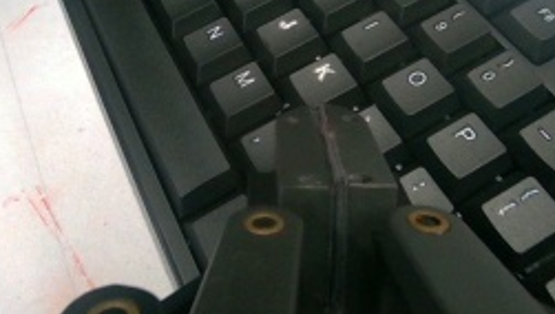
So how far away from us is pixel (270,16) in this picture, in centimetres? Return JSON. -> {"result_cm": 13.8}
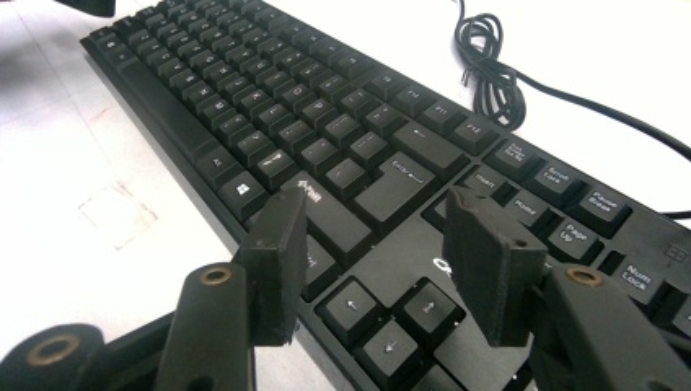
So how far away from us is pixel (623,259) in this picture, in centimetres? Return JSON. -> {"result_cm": 12.2}
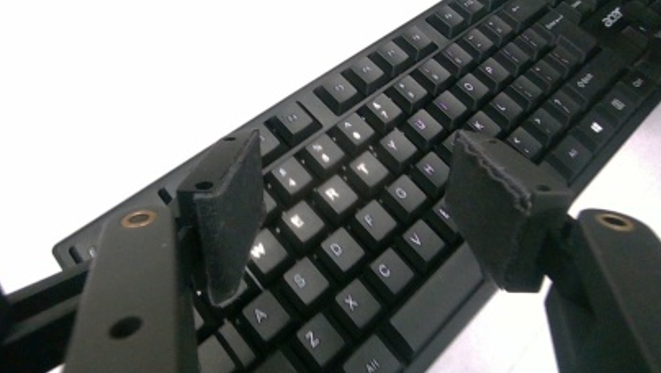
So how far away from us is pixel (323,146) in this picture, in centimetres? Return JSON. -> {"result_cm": 15.8}
